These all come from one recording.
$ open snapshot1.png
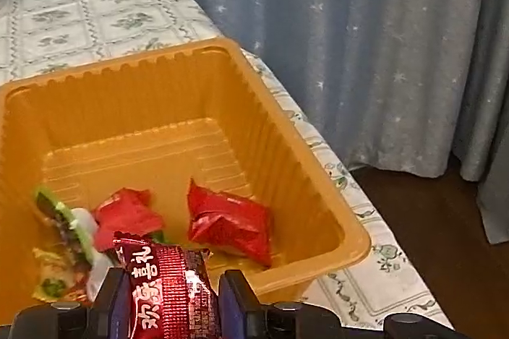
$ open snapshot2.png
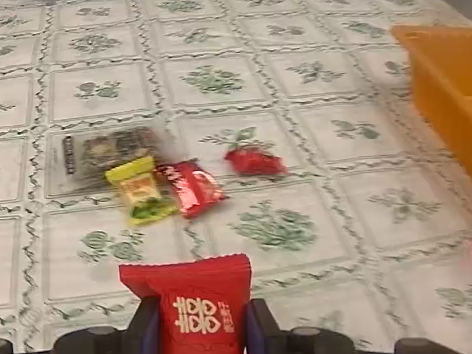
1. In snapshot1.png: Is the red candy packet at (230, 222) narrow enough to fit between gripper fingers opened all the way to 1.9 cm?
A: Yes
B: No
B: No
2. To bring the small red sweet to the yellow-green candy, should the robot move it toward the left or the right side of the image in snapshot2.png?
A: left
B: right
A: left
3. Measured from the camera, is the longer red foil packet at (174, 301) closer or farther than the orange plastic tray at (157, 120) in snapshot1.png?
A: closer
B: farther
A: closer
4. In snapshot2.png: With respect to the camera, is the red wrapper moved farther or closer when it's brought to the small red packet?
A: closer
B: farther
A: closer
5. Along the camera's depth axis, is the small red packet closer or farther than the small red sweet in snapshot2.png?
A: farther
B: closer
B: closer
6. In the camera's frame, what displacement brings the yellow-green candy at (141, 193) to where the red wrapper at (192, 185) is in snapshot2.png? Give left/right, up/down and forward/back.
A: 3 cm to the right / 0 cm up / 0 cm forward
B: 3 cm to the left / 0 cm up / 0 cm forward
A: 3 cm to the right / 0 cm up / 0 cm forward
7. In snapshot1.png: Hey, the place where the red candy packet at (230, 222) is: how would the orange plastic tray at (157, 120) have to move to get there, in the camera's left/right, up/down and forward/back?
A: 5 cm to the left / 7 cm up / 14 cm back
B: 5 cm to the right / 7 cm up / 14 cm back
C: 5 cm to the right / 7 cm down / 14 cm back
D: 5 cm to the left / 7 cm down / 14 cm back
C: 5 cm to the right / 7 cm down / 14 cm back
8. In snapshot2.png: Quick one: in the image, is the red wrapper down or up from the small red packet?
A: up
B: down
A: up
